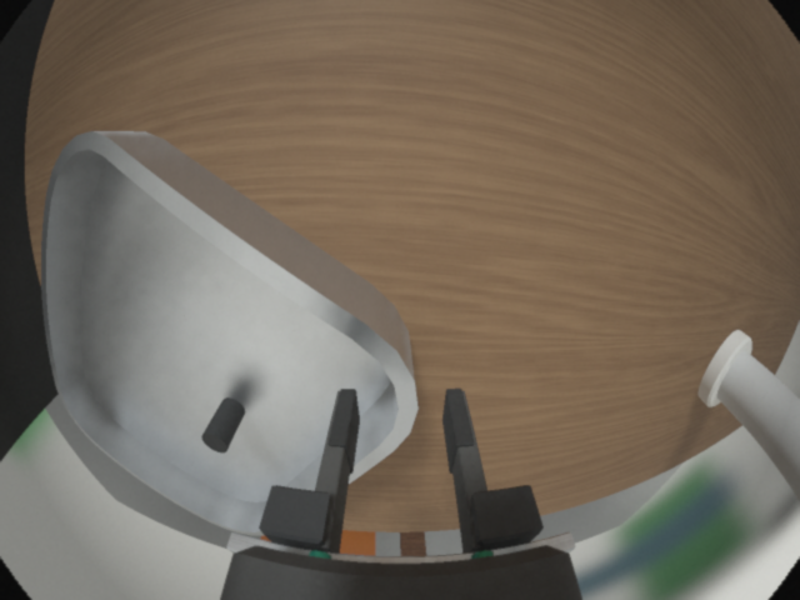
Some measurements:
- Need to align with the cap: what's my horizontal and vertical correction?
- Getting the TCP in line with the cap takes 3.9in to the left and 1.4in down.
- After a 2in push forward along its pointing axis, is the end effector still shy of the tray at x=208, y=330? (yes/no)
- No
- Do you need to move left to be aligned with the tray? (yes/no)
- Yes
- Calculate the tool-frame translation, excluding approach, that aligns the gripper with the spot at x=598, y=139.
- The sideways and vertical offset from the gripper's axis to the spot at x=598, y=139 is 3.7in to the right and 4.4in up.
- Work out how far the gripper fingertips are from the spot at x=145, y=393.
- The straight-line distance between the gripper tips and the spot at x=145, y=393 is 7.8in.
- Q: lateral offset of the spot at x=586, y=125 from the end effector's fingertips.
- Measured left/right from the fingertips, the spot at x=586, y=125 sits 3.4in to the right.
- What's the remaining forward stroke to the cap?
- The cap lies ahead of the gripper tips, along the gripper axis, by 0.4in.
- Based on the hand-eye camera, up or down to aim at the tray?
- Judging by the wrist camera, the tool tip reaches alignment with the tray by moving up.
